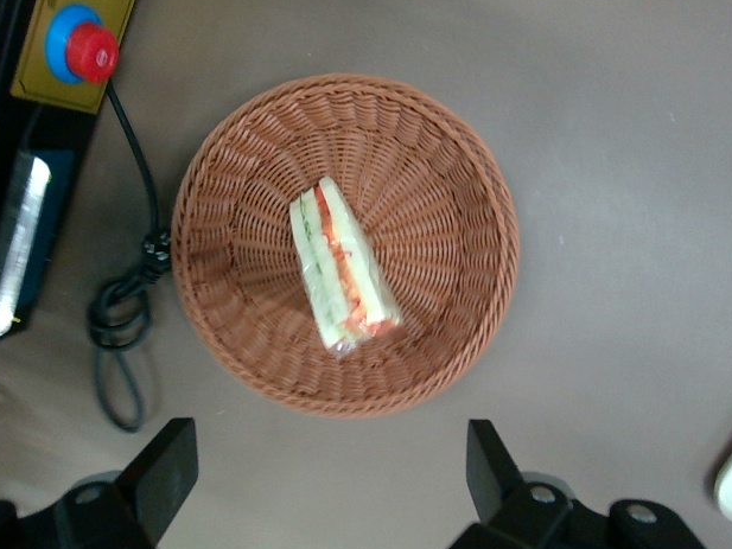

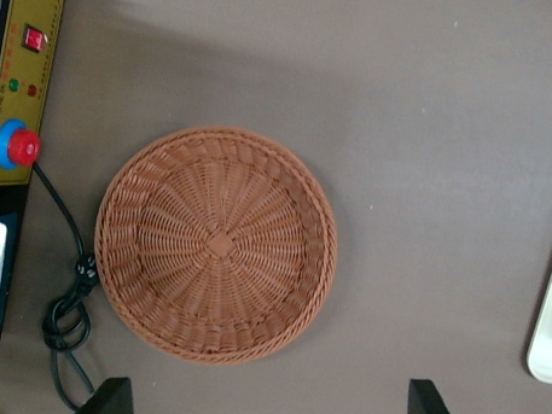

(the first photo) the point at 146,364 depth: 47.5 centimeters
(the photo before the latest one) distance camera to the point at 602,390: 45.7 centimeters
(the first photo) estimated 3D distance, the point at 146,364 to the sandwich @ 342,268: 26.5 centimeters
